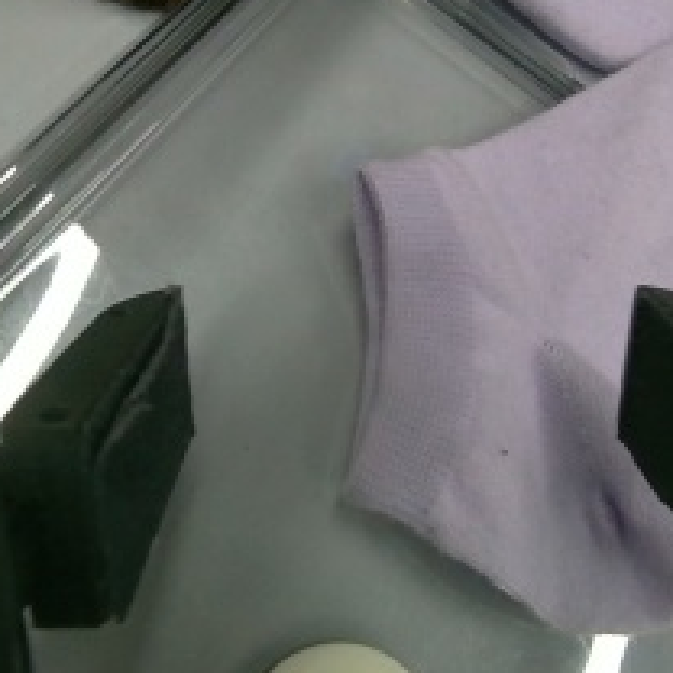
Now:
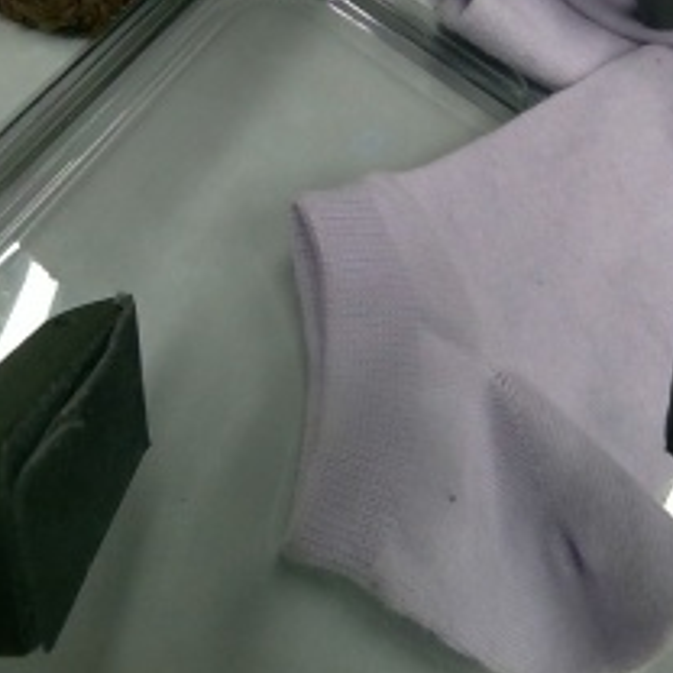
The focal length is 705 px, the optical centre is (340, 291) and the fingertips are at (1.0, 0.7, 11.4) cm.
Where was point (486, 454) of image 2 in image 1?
[535, 414]
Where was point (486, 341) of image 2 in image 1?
[536, 309]
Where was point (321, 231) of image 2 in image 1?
[385, 198]
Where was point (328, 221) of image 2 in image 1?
[391, 189]
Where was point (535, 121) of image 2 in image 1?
[583, 104]
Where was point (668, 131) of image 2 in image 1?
out of view
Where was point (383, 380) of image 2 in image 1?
[439, 341]
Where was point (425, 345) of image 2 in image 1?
[479, 311]
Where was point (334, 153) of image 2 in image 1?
[391, 127]
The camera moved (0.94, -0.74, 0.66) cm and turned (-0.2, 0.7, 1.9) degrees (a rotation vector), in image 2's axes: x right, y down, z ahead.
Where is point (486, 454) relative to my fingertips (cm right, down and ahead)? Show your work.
In image 1: (535, 414)
Lens distortion: small
With the camera's turn undone = (535, 414) rotated by (0.2, -0.7, -1.9) degrees = (530, 405)
Disparity in y = 405 - 454 = -49 px
Pixels from centre = 405 - 291 = 114 px
Depth = (focal length * move down - pixels from centre * move ahead) / disparity = (705 * (-0.74) - 114 * 0.66) / (-49) = (-521.7 - 75.24) / (-49) = -596.94 / (-49) = 12.2 cm
Right of the camera = (x - centre x) * depth / focal length = (486 - 340) * 12.2 / 705 = 2.5 cm
Down from the camera = (y - centre y) * depth / focal length = (454 - 291) * 12.2 / 705 = 2.8 cm
Offset = (right, down, depth) - fingertips = (2.5, 2.8, 12.2) - (1.0, 0.7, 11.4) = (1.5, 2.1, 0.8) cm
Would the fingertips close on that exact spot? no
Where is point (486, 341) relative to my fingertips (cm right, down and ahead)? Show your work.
In image 1: (536, 309)
Lens distortion: small
With the camera's turn undone = (536, 309) rotated by (0.2, -0.7, -1.9) degrees = (527, 300)
Disparity in x = 527 - 486 = 41 px
Pixels from centre = 527 - 340 = 187 px
Depth = (focal length * move right - pixels from centre * move ahead) / disparity = (705 * 0.94 - 187 * 0.66) / 41 = (662.7 - 123.42) / 41 = 539.28 / 41 = 13.2 cm
Right of the camera = (x - centre x) * depth / focal length = (486 - 340) * 13.2 / 705 = 2.7 cm
Down from the camera = (y - centre y) * depth / focal length = (341 - 291) * 13.2 / 705 = 0.9 cm
Offset = (right, down, depth) - fingertips = (2.7, 0.9, 13.2) - (1.0, 0.7, 11.4) = (1.7, 0.2, 1.8) cm
Would the fingertips close on that exact spot? no
